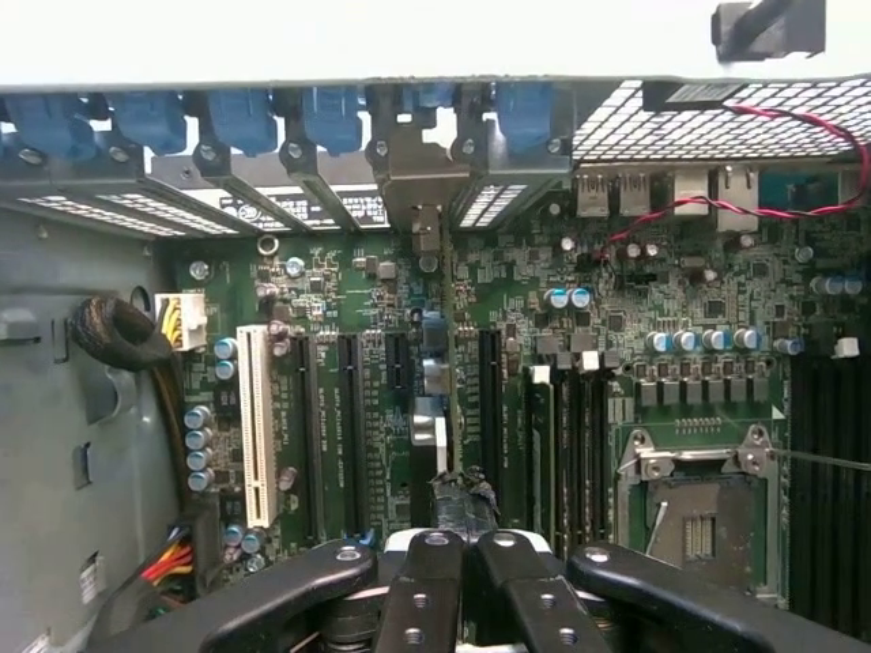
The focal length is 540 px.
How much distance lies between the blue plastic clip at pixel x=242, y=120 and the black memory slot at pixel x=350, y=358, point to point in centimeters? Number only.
13.5
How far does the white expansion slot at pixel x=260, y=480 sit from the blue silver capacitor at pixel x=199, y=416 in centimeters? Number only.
3.9
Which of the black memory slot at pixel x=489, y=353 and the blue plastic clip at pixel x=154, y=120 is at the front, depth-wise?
blue plastic clip
